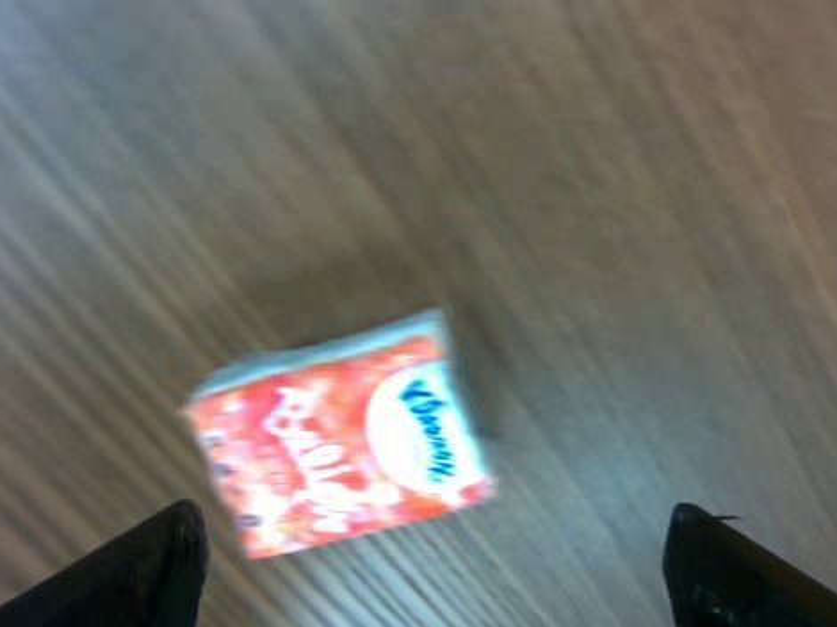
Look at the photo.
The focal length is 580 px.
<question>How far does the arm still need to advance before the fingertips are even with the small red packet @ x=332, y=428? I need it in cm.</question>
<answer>around 4.9 cm</answer>
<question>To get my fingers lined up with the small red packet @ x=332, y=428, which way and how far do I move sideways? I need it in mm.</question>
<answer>left: 26 mm</answer>
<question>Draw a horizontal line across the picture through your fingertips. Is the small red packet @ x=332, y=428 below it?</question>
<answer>no</answer>
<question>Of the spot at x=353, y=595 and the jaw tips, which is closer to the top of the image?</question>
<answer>the jaw tips</answer>
